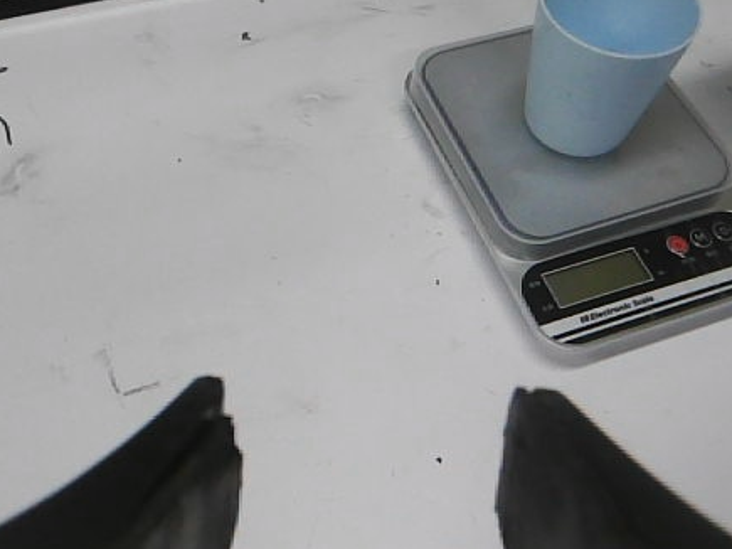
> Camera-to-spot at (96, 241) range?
43.8 centimetres
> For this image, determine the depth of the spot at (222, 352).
40.7 centimetres
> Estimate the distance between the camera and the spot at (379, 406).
39.5 centimetres
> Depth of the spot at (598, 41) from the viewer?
42.8 centimetres
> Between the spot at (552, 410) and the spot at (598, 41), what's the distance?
36.1 centimetres
